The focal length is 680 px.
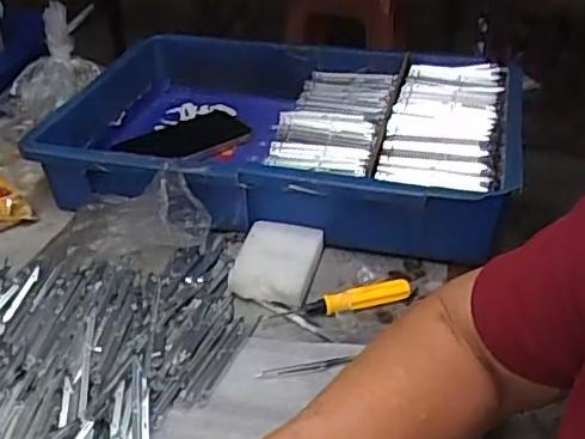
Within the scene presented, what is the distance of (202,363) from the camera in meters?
0.473

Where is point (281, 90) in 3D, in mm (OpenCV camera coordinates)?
(-13, -143, 761)

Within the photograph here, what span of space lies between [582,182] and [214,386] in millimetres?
1447

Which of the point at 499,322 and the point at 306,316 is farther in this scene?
the point at 306,316

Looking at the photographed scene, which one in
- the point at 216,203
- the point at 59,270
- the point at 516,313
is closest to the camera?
the point at 516,313

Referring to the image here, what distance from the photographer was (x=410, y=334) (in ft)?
1.229

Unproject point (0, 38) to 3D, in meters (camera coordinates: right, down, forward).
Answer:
(-0.357, -0.220, 0.827)

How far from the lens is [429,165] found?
0.561 meters

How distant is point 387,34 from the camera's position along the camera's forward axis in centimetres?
165.2

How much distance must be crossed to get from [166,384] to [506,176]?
0.964ft

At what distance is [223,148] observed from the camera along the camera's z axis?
0.704 metres

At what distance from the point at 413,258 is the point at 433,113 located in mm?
148

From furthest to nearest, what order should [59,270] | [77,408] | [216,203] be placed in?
[216,203], [59,270], [77,408]

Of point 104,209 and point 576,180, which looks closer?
point 104,209

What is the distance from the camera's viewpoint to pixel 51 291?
501 millimetres

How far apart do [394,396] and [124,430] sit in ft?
0.589

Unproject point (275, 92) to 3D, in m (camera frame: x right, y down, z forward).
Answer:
(-0.019, -0.141, 0.764)

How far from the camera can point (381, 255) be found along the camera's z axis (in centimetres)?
56.8

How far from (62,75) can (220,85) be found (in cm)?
18.9

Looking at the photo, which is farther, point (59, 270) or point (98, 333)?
point (59, 270)

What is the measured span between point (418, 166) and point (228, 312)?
19.5cm

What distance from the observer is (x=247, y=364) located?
0.478 metres

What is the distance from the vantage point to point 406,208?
525mm
